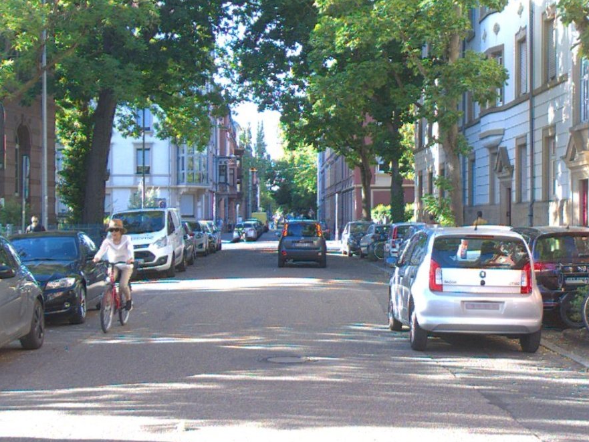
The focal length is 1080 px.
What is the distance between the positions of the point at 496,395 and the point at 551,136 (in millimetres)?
21446

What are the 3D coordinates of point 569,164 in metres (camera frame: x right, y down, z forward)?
(7.00, -1.38, 27.07)

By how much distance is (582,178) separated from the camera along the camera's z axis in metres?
26.9

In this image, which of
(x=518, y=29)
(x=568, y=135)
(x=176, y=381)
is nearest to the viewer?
(x=176, y=381)

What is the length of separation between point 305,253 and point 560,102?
10330mm

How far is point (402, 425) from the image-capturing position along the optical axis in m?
8.34

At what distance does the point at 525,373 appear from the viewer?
11355 mm

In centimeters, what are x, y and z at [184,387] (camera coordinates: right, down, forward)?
(-102, 148, 1022)

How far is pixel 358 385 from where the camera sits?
1028 cm

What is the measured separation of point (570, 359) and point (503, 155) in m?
22.9

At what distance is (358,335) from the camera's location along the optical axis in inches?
580

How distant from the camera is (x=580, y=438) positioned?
7.74 metres

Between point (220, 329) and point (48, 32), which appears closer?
point (220, 329)

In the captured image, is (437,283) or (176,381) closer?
(176,381)

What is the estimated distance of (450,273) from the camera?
13.1 meters

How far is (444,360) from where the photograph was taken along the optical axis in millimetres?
12351

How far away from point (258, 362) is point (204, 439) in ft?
13.2

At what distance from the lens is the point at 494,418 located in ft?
28.1

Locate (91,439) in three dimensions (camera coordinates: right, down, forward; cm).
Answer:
(-145, 149, 786)

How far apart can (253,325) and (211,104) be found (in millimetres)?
41058

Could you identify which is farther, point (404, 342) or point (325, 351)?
point (404, 342)

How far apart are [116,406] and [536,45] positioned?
2425 cm

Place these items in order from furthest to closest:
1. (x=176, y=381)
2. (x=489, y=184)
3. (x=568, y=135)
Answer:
(x=489, y=184)
(x=568, y=135)
(x=176, y=381)
